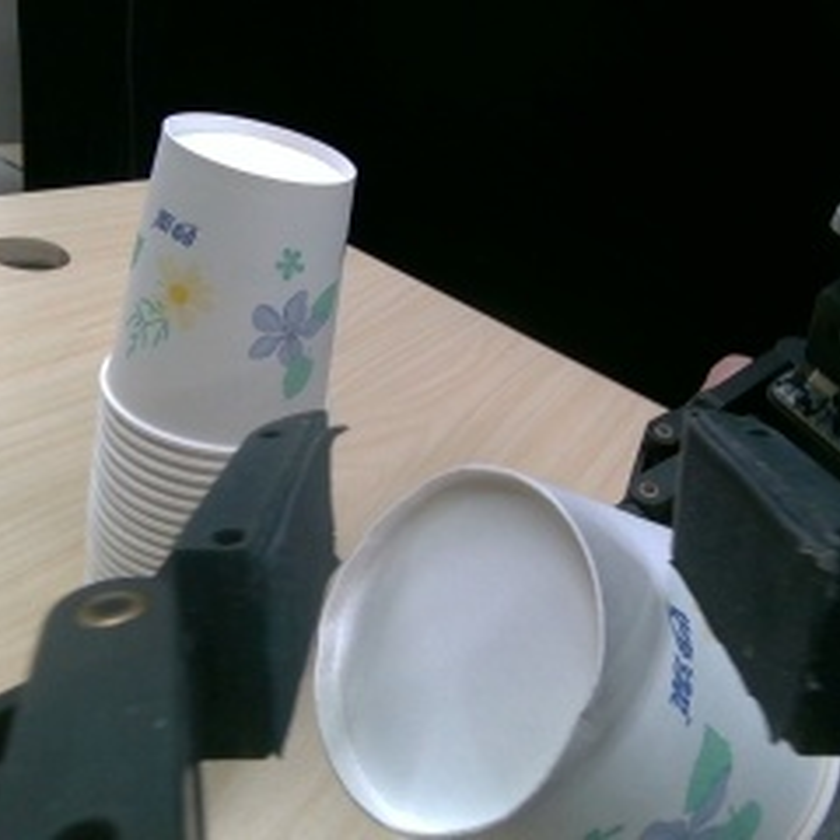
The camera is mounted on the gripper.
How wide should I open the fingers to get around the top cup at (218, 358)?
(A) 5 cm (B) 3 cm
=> (A) 5 cm
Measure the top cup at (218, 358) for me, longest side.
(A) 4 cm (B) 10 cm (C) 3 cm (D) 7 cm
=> (B) 10 cm
